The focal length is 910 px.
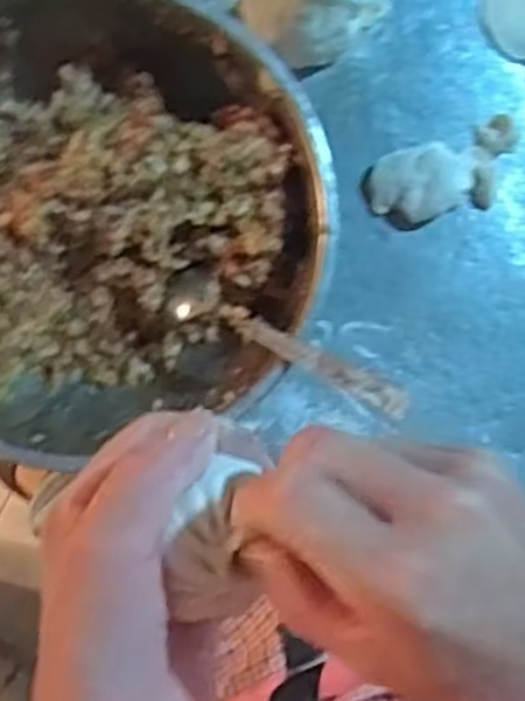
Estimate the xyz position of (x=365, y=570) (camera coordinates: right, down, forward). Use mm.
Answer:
(29, 61, 251)

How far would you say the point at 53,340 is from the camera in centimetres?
49.6

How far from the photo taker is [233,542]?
0.301m

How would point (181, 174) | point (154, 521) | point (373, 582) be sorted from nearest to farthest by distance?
1. point (373, 582)
2. point (154, 521)
3. point (181, 174)

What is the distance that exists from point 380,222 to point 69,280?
177 mm

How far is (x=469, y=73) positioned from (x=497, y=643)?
370 mm

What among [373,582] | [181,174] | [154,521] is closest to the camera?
[373,582]

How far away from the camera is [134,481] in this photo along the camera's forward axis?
0.998 feet

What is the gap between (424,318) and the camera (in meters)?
0.528

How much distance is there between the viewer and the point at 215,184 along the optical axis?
467 mm

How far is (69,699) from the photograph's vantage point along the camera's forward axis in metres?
0.296

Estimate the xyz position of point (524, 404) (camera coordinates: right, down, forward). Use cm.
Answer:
(15.8, 3.3, 53.2)

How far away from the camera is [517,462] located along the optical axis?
528 mm

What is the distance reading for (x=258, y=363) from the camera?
46.9 cm

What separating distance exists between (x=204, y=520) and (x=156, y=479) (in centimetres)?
2.1

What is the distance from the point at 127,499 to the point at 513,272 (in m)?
0.312

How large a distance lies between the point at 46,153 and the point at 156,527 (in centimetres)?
24.2

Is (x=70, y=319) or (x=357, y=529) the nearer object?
(x=357, y=529)

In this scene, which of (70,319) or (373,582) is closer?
(373,582)

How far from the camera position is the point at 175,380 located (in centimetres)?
50.9

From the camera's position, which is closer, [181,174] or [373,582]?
[373,582]

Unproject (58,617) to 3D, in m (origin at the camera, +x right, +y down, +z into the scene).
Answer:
(-0.064, 0.085, 0.304)

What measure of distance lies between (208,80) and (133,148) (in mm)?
65
